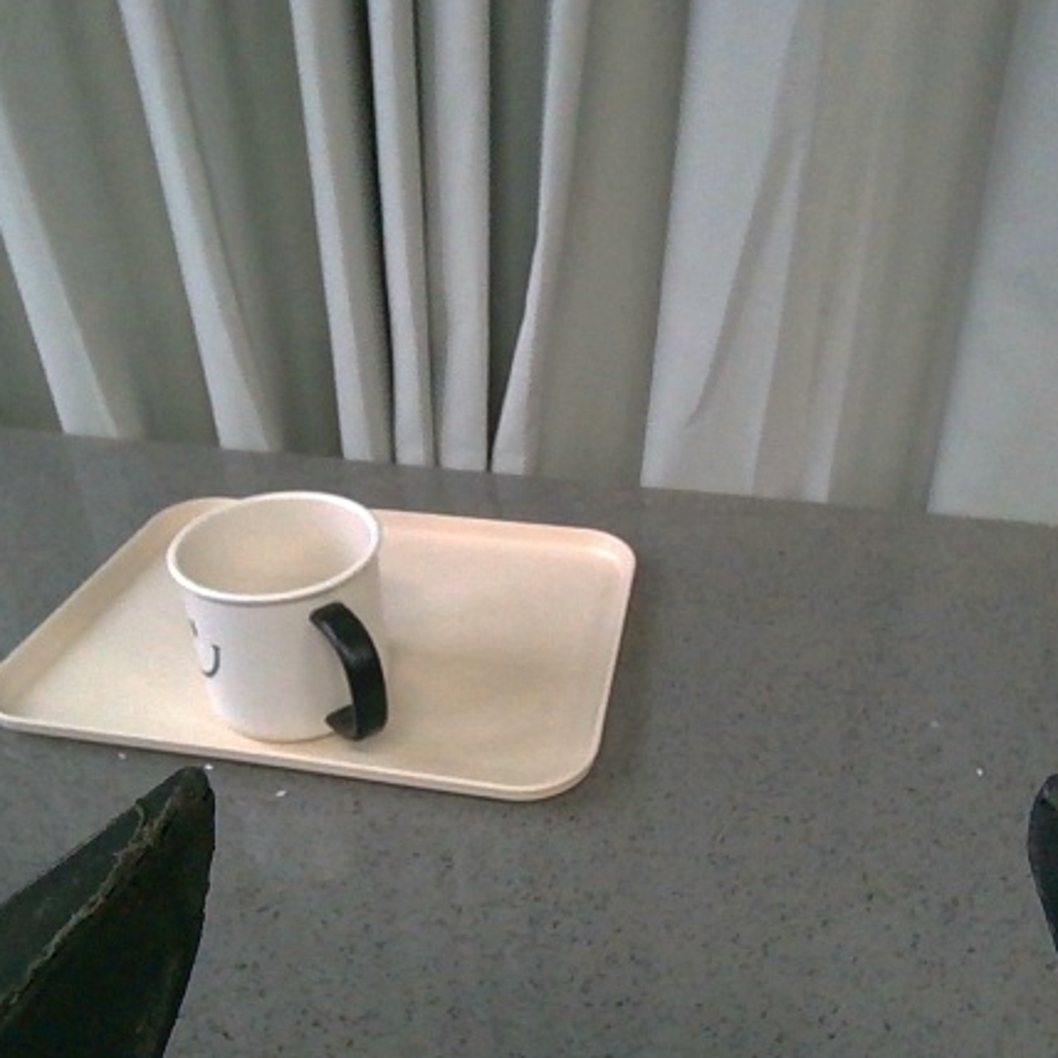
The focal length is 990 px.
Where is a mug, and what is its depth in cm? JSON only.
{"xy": [275, 569], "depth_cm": 47.4}
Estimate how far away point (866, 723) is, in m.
0.47
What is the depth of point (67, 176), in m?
0.65
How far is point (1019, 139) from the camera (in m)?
0.52
